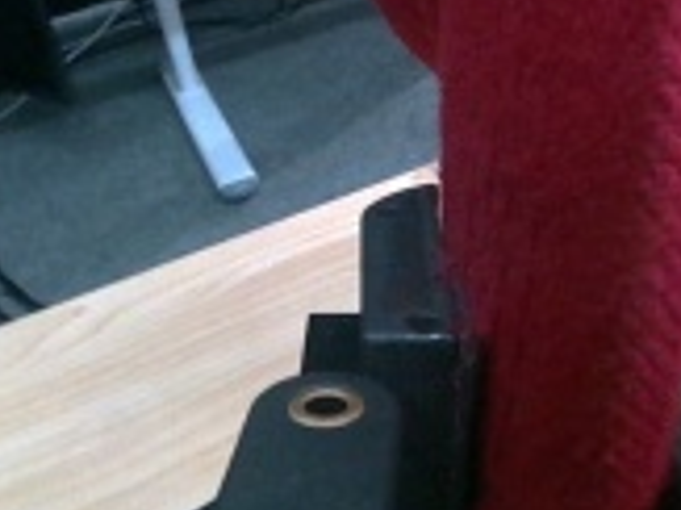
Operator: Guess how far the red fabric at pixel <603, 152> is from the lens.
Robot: 0.06 meters
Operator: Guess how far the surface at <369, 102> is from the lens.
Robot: 1.72 meters
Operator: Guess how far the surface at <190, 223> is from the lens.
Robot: 1.51 meters
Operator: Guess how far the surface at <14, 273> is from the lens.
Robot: 1.47 meters
